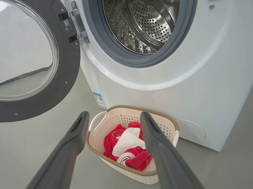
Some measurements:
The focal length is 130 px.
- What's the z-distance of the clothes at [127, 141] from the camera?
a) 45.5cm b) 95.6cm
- a
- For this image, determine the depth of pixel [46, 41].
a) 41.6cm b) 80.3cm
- a
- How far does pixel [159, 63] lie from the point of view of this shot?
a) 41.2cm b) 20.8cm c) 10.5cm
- a
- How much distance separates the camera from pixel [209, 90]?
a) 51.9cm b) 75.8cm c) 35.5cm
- c
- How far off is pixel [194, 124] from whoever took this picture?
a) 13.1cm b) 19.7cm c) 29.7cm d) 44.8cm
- d
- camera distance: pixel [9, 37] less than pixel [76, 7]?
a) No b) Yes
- b
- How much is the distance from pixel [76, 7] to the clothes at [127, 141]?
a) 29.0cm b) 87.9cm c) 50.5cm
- c
